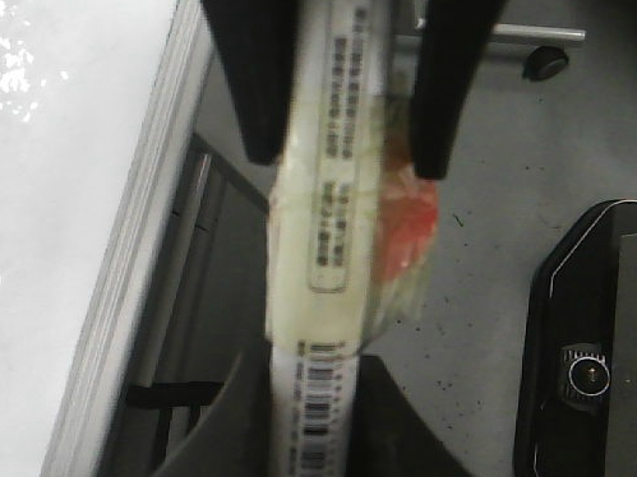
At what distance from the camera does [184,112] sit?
26.4cm

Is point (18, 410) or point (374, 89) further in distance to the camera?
point (18, 410)

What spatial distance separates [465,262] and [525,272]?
9.3 cm

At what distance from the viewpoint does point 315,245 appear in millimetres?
92

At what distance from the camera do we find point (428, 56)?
83 mm

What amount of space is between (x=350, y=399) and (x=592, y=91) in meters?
1.08

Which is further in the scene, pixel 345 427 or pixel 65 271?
pixel 65 271

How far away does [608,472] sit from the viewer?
2.444 feet

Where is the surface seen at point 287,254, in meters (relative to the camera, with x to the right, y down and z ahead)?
(-0.005, 0.002, 0.094)

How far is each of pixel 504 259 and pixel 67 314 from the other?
2.862ft

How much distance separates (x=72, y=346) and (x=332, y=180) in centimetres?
18.5

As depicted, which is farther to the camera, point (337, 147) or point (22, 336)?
point (22, 336)

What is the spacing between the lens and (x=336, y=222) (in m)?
0.09

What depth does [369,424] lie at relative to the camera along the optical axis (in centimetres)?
8.9

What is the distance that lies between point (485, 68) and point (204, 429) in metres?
1.10

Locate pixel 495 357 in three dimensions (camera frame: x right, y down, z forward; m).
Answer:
(0.273, 0.183, 0.980)

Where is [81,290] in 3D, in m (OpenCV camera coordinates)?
(-0.091, 0.020, 0.243)

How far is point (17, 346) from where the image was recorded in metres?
0.23

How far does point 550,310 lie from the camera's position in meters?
0.88

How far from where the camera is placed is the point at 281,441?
10.2 centimetres

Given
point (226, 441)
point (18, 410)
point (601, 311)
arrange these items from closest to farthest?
point (226, 441) < point (18, 410) < point (601, 311)

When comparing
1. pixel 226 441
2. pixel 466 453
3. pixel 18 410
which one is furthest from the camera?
pixel 466 453

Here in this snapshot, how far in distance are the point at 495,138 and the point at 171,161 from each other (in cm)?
89.4
